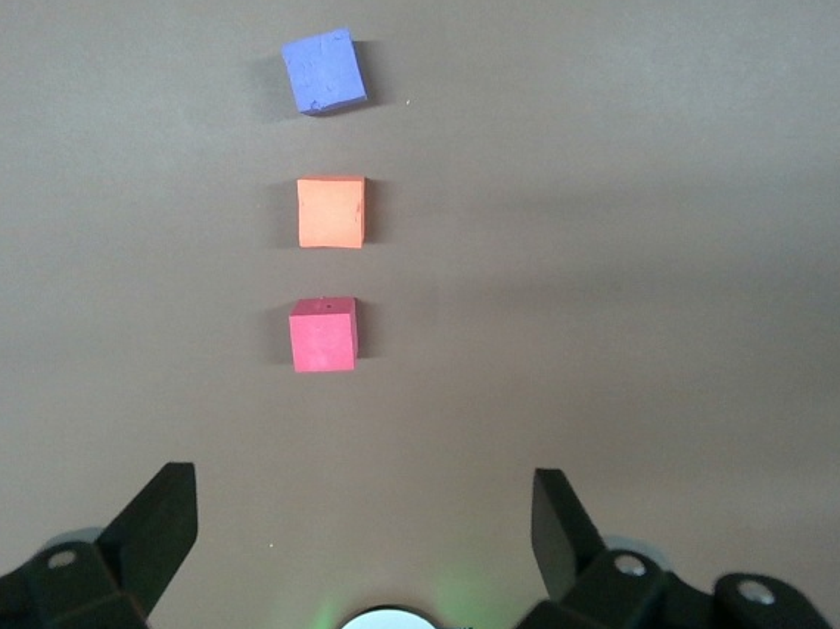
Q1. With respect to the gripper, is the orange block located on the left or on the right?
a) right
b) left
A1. b

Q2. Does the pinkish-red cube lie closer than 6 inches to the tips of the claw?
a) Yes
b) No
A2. b

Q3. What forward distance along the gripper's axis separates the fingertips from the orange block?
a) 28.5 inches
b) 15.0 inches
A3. b

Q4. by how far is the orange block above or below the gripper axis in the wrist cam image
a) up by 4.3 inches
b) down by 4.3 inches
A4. a

